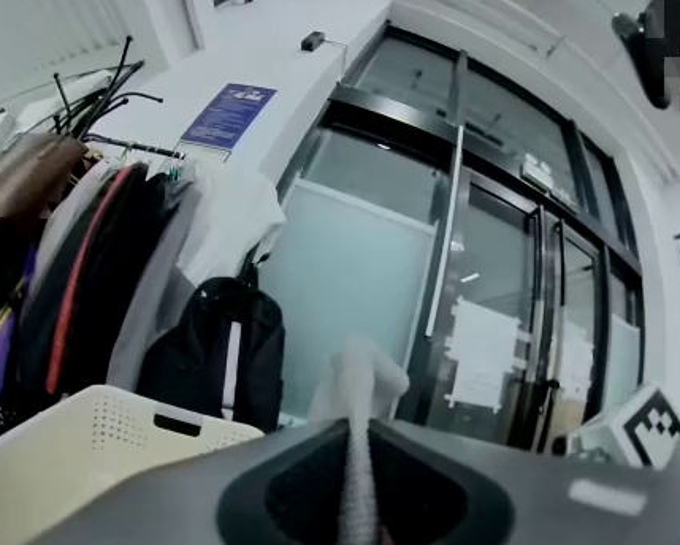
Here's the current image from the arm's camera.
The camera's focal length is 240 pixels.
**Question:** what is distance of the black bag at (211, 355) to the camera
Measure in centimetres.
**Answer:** 50.1 cm

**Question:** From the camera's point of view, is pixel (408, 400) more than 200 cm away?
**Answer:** No

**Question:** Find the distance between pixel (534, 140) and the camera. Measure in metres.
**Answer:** 2.086 m

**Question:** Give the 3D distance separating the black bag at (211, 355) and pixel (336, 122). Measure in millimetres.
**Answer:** 1687 mm

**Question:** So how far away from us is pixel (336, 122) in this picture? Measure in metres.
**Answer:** 1.589 m

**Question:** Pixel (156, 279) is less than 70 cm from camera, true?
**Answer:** Yes

